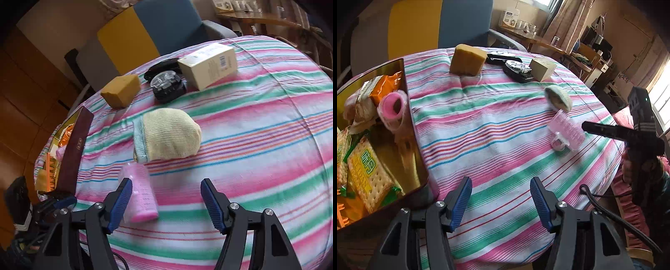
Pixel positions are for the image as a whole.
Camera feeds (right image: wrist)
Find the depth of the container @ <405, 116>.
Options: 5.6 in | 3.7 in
3.7 in
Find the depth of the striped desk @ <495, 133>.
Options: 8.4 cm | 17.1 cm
17.1 cm
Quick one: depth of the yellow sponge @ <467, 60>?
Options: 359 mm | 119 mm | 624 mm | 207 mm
207 mm
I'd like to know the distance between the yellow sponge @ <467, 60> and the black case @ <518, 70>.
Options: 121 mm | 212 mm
121 mm
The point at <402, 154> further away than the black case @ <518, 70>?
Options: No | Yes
No
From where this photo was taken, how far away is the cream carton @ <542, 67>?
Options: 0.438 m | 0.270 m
0.270 m
